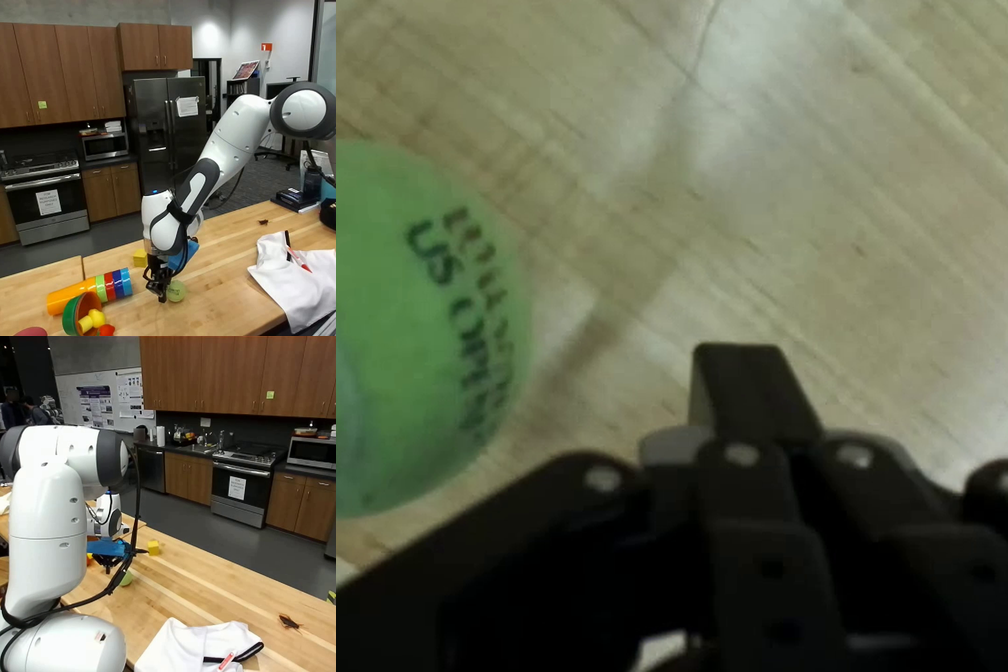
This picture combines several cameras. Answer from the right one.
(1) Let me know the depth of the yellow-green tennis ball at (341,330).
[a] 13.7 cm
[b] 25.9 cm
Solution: a
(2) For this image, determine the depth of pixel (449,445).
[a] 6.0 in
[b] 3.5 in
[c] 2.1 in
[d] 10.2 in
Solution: a
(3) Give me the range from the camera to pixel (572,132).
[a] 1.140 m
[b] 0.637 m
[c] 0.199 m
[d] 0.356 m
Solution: c
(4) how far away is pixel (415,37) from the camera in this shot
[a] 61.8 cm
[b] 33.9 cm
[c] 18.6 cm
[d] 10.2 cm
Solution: c
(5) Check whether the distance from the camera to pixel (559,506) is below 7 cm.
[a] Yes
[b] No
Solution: b
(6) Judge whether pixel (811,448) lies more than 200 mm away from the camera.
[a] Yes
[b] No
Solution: b
